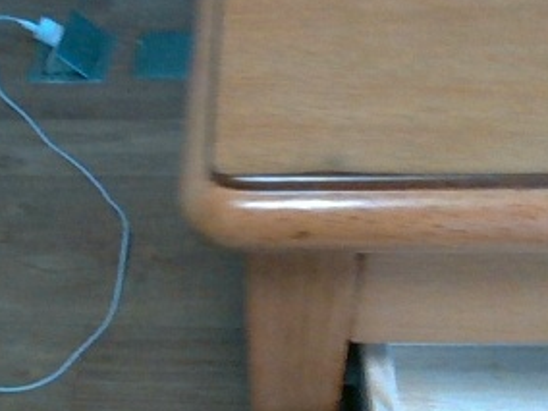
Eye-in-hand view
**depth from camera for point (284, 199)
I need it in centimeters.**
Approximately 23.4 centimeters.

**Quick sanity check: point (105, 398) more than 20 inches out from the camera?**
Yes

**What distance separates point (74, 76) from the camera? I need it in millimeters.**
1140 millimeters.

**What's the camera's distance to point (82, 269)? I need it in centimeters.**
About 88.0 centimeters.

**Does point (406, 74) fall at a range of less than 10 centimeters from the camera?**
No

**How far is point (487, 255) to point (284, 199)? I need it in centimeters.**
About 7.7 centimeters.

